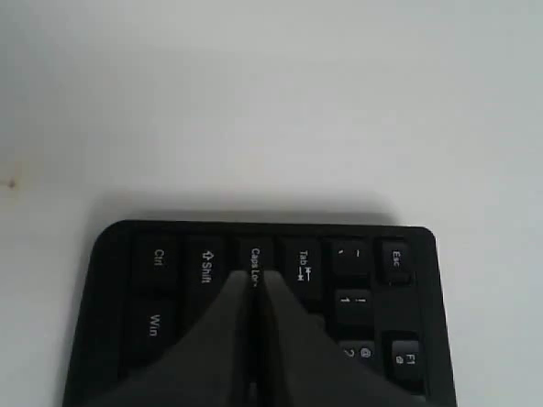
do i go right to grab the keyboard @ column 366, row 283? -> yes
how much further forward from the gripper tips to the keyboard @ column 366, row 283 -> approximately 5 cm
